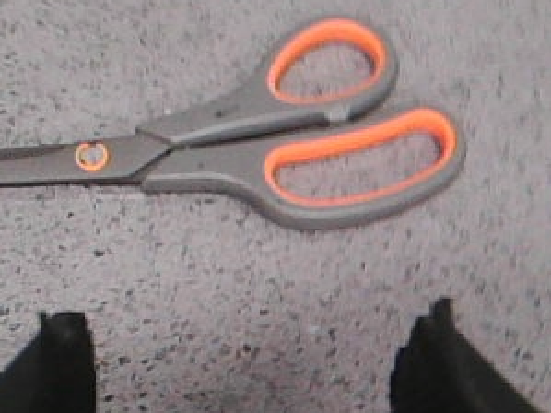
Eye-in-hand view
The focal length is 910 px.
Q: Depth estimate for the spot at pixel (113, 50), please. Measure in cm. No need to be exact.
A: Approximately 31cm
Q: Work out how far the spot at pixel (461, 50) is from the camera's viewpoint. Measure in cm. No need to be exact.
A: Approximately 32cm
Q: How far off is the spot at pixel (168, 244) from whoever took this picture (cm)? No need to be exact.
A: Approximately 28cm
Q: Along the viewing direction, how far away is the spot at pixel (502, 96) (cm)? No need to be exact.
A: Approximately 32cm
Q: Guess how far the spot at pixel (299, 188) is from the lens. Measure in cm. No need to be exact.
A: Approximately 30cm
